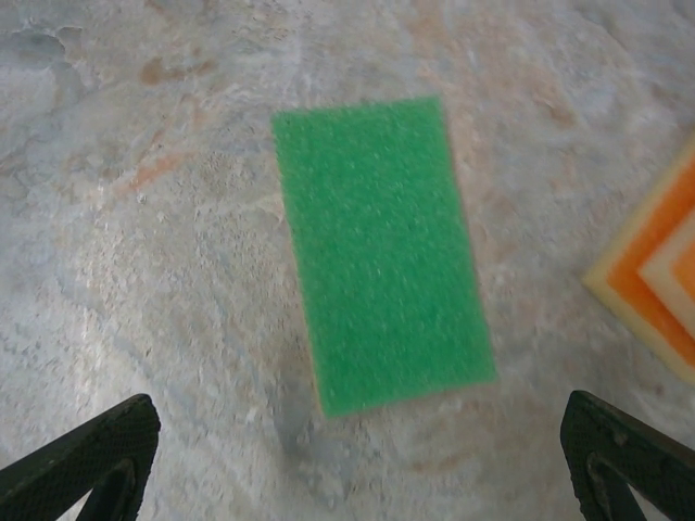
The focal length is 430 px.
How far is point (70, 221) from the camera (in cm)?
16.1
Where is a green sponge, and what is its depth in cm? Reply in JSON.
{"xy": [394, 312], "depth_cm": 17.3}
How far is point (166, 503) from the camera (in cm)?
15.4
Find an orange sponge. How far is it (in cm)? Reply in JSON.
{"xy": [614, 279], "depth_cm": 17.5}
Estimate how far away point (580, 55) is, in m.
0.21
